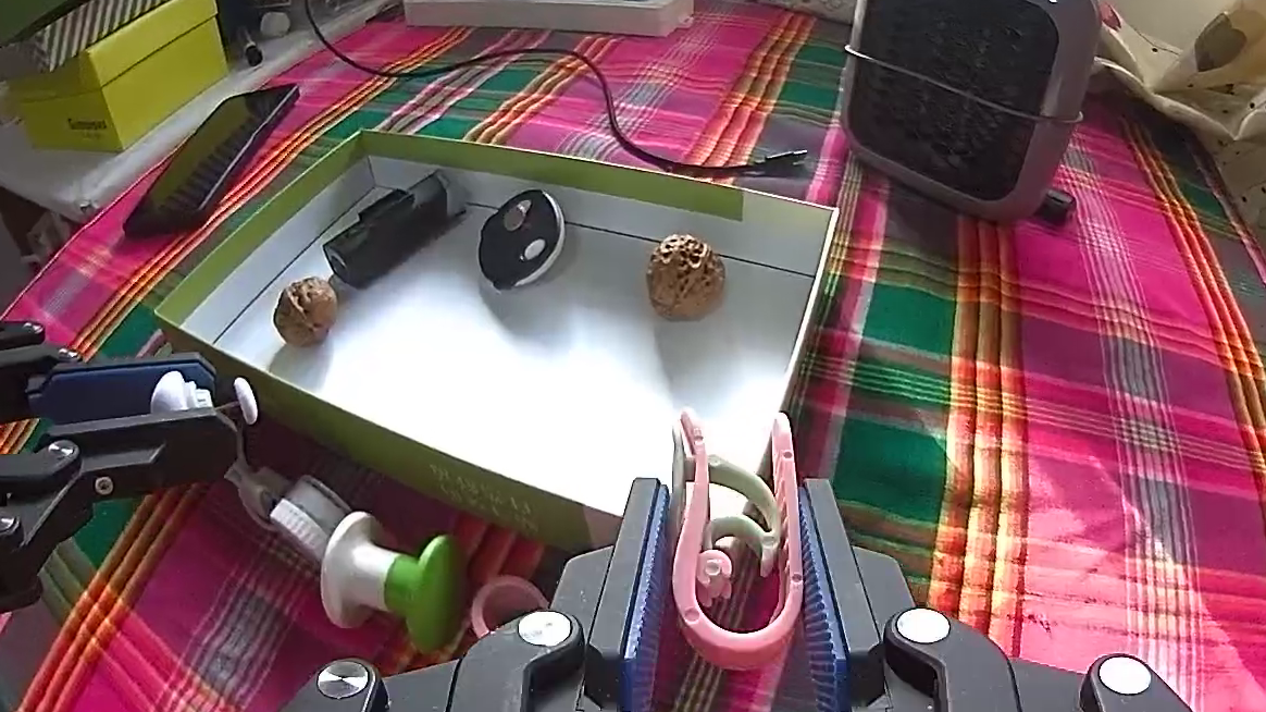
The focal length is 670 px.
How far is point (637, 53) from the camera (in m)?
0.44
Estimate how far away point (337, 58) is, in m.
0.46
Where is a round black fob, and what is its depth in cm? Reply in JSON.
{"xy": [520, 238], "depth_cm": 25.9}
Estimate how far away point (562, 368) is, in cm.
23.4
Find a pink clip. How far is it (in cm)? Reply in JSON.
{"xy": [730, 560], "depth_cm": 10.8}
